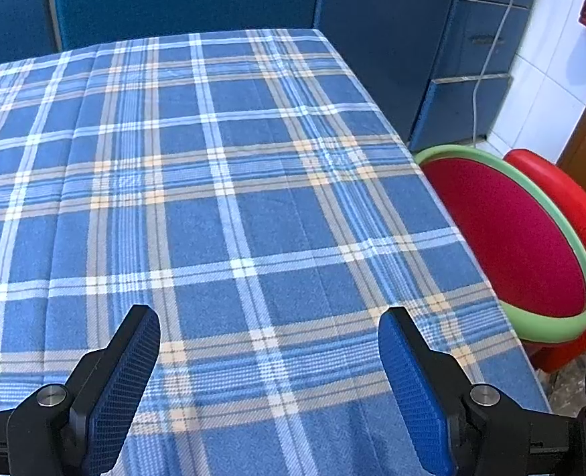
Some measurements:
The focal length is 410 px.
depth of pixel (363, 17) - 75.0 centimeters
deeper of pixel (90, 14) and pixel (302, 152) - pixel (90, 14)
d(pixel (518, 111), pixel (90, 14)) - 125.1 centimeters
